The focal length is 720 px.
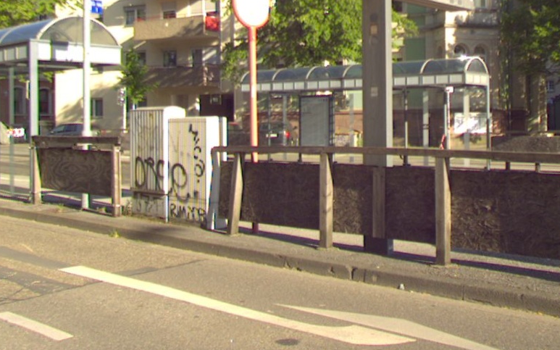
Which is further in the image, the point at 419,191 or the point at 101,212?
the point at 101,212

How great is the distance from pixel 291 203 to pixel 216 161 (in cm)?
145

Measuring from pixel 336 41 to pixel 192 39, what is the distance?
10772 millimetres

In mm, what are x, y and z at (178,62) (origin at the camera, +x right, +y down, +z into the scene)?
(-5957, -6490, 42885)

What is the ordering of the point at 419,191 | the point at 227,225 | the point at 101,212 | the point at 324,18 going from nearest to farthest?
the point at 419,191 < the point at 227,225 < the point at 101,212 < the point at 324,18

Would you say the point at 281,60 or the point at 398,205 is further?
the point at 281,60

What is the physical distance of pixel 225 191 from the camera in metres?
8.73

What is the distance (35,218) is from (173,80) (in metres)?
31.3

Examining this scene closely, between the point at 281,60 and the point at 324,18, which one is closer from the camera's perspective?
the point at 324,18

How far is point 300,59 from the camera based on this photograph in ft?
105

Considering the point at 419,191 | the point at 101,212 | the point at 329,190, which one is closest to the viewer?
the point at 419,191

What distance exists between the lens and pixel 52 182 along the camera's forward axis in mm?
11343

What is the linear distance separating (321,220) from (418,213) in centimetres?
111

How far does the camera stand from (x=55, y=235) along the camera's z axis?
958cm

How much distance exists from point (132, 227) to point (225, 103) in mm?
39171

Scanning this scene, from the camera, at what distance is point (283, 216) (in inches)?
313

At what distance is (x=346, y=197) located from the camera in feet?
24.2

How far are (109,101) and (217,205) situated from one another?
38.6 m

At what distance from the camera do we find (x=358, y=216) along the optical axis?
718cm

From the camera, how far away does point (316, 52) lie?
107 feet

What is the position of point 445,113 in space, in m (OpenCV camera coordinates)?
(4.67, -1.67, 19.93)

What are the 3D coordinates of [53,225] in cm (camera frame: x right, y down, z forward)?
(-308, 66, 1025)

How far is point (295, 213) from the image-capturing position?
778cm
